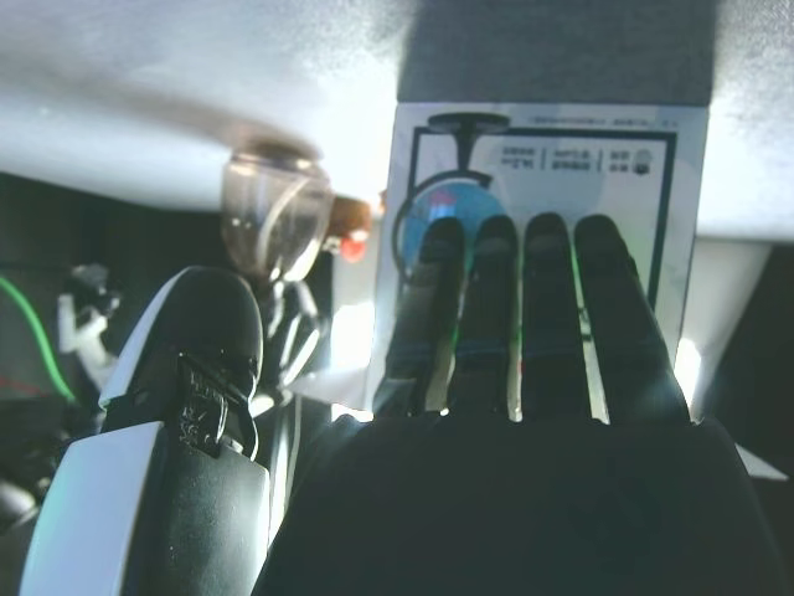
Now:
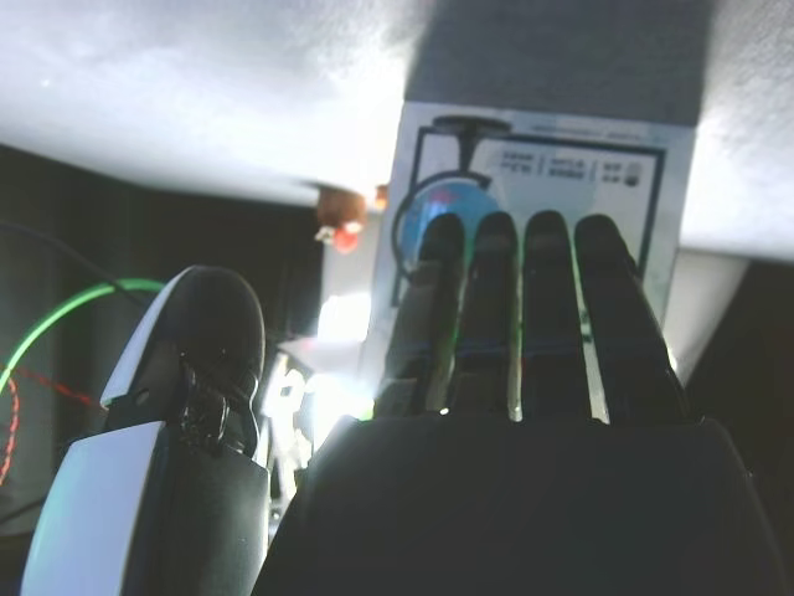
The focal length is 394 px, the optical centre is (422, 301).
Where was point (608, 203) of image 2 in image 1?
[617, 194]
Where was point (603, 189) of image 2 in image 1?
[611, 179]
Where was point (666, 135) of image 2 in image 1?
[676, 118]
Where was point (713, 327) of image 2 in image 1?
[738, 316]
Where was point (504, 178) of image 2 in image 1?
[505, 175]
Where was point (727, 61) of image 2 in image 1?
[737, 32]
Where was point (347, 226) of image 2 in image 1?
[354, 235]
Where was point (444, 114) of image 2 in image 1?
[439, 113]
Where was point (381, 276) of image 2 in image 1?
[384, 283]
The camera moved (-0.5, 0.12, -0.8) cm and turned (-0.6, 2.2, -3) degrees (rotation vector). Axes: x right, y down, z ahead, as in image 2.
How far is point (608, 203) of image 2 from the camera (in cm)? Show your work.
Match in image 1: (617, 194)
Lens distortion: small
Corrected for the turn = (617, 194) rotated by (0.6, -2.2, 3) degrees = (604, 201)
Shift in x = 604 - 608 = -4 px, too small to triangulate
Estimated depth: about 18.4 cm
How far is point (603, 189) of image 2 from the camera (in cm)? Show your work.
Match in image 1: (611, 179)
Lens distortion: small
Corrected for the turn = (611, 179) rotated by (0.6, -2.2, 3) degrees = (599, 186)
Shift in x = 599 - 603 = -4 px, too small to triangulate
Estimated depth: about 18.4 cm
